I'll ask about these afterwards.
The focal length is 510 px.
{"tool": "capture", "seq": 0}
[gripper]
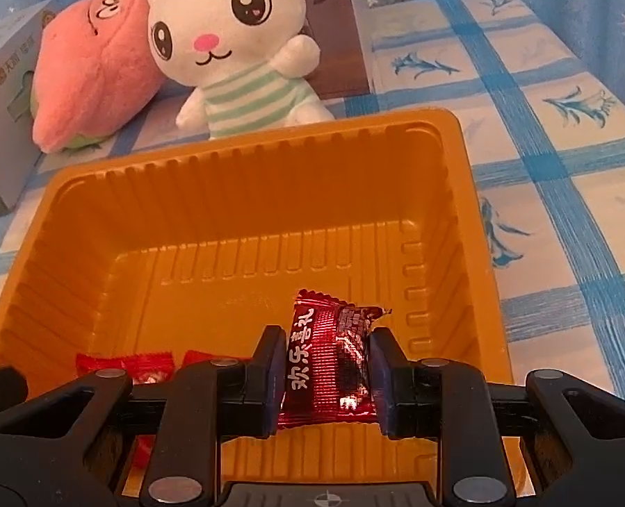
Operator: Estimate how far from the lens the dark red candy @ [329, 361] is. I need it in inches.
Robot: roughly 5.4 inches
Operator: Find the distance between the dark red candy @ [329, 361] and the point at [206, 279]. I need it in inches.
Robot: roughly 8.1 inches
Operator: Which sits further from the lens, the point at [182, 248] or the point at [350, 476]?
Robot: the point at [182, 248]
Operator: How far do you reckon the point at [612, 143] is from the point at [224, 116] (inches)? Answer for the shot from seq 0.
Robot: roughly 11.0 inches
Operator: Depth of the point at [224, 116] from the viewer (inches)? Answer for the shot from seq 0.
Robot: roughly 13.9 inches
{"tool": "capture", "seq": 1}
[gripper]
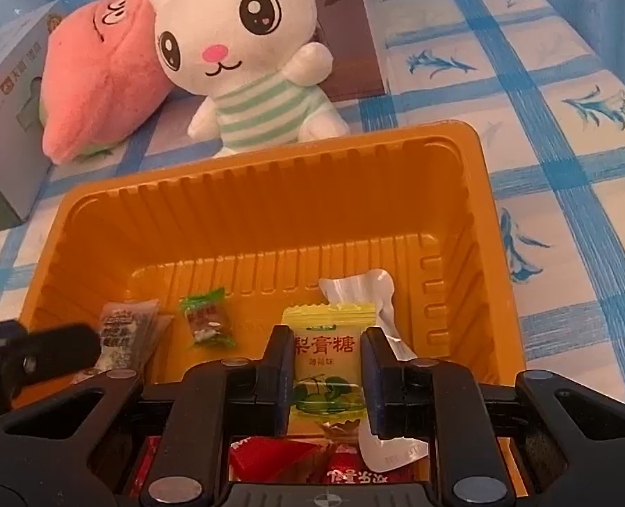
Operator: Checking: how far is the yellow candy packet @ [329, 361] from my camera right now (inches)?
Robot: roughly 5.1 inches
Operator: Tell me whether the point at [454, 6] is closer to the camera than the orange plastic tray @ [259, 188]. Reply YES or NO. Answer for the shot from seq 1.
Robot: NO
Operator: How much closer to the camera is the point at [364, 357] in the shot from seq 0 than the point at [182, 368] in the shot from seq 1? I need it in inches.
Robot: 6.6 inches
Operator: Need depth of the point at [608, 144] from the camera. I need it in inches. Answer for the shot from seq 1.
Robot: roughly 12.6 inches
